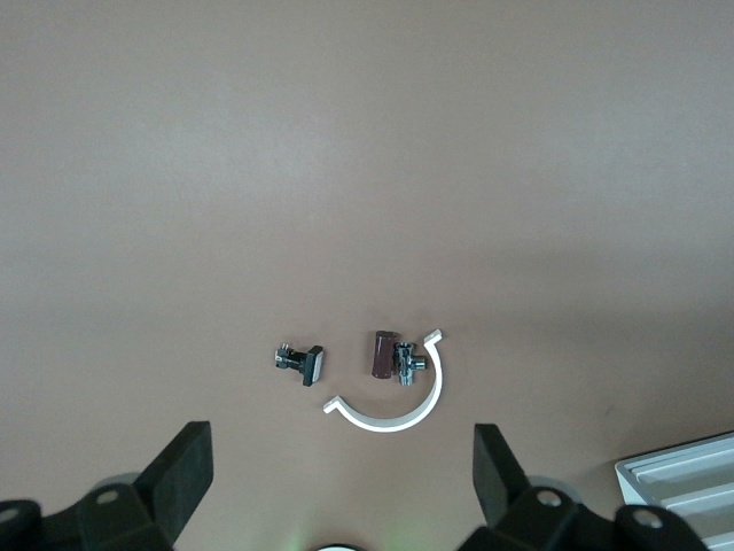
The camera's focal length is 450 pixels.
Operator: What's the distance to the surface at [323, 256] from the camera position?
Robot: Estimated at 0.609 m.
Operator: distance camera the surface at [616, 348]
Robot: 0.611 m.
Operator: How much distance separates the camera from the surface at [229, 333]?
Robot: That's 0.637 m.
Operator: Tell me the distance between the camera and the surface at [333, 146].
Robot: Roughly 0.580 m.
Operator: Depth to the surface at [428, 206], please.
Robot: Depth: 0.588 m.
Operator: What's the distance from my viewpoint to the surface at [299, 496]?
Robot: Somewhere near 0.680 m.
